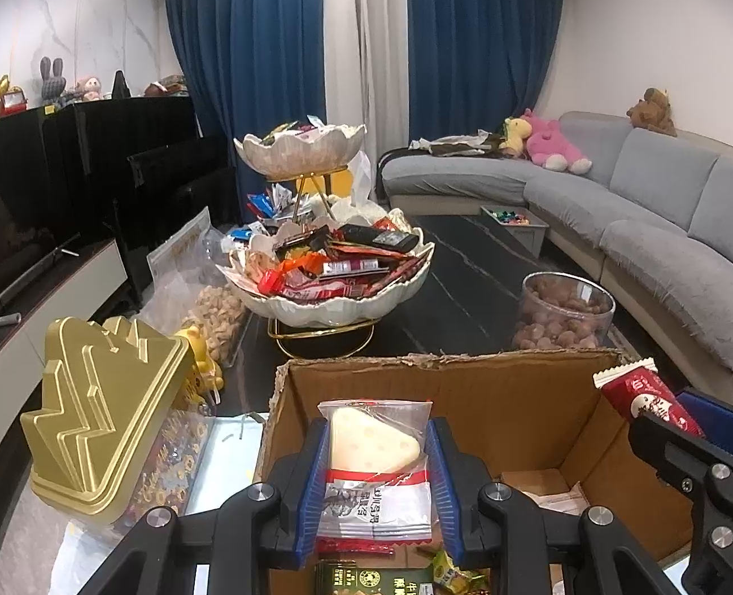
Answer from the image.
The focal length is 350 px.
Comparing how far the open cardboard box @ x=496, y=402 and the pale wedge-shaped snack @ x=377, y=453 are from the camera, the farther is the open cardboard box.
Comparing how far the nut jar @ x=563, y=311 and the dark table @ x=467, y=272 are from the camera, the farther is the dark table.
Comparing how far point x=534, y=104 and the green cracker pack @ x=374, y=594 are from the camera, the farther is point x=534, y=104.
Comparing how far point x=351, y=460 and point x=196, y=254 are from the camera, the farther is point x=196, y=254.
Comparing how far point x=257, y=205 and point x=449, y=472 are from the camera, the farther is point x=257, y=205.
